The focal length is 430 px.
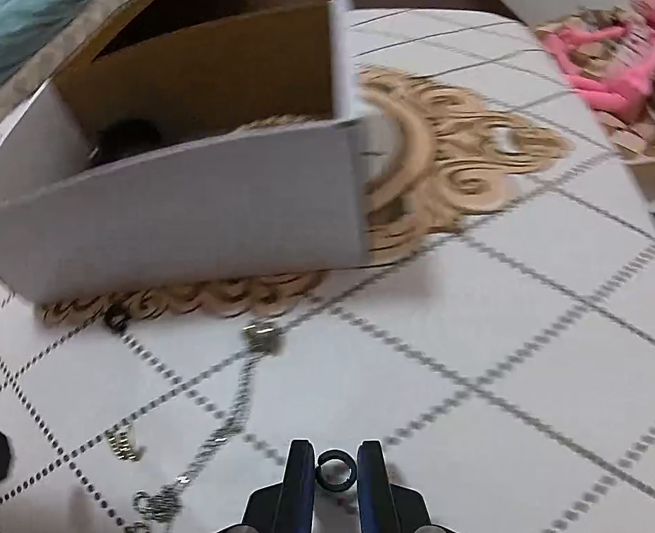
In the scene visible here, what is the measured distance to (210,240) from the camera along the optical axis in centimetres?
15.8

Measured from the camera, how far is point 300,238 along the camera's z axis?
15.9cm

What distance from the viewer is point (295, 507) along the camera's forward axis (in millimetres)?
77

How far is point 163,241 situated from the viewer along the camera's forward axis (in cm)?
15.6

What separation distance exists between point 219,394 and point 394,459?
2.70 inches

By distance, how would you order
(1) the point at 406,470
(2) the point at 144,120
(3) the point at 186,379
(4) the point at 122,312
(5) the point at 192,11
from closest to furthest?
(1) the point at 406,470, (3) the point at 186,379, (4) the point at 122,312, (2) the point at 144,120, (5) the point at 192,11

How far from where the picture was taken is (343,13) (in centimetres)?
17.4

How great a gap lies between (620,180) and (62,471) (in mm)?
308

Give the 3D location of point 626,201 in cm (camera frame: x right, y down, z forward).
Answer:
(15.5, -4.2, 18.2)

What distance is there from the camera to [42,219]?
0.138 meters

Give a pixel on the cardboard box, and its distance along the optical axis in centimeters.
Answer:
[193, 222], 14.9 centimeters

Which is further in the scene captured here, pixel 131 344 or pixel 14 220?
pixel 131 344

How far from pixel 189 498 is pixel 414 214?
0.149m

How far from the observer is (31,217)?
13.6 centimetres

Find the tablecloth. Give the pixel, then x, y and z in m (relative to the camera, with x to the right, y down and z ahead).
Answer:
[510, 429], at (0.063, 0.053, 0.128)

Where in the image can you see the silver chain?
(228, 422)

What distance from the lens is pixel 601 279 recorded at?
0.157 meters

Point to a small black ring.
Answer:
[336, 471]

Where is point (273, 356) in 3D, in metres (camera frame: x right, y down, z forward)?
(-0.021, 0.033, 0.156)

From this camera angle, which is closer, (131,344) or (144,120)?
(131,344)

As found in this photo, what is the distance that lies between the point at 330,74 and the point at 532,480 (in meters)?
0.216
